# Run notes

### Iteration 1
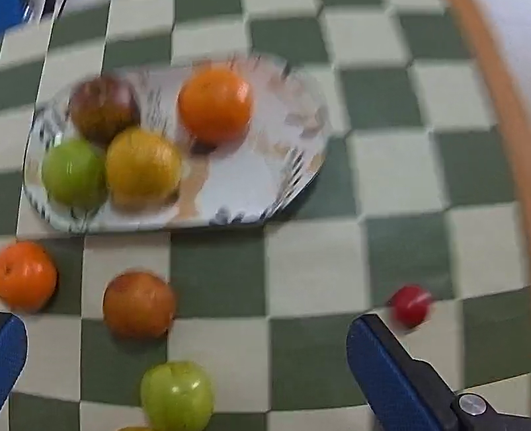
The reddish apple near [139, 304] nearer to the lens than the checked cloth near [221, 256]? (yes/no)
yes
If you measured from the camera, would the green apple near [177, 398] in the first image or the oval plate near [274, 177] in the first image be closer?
Pretty sure it's the green apple.
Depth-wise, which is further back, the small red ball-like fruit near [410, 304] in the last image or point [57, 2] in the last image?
That would be point [57, 2] in the last image.

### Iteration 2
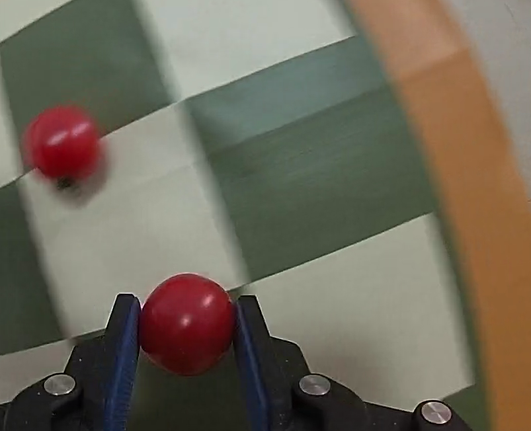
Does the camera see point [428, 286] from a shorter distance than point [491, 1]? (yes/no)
yes
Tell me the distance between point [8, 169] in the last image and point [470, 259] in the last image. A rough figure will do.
Close to 20 centimeters.
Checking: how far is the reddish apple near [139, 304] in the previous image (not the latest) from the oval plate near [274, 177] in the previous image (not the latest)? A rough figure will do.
Around 15 centimeters, point to point.
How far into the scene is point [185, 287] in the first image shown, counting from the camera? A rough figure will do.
I'd estimate 33 centimeters.
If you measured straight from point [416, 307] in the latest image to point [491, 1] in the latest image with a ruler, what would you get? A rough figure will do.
Roughly 110 centimeters.
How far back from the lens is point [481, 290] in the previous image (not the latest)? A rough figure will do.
The camera is 31 centimeters from point [481, 290] in the previous image (not the latest).
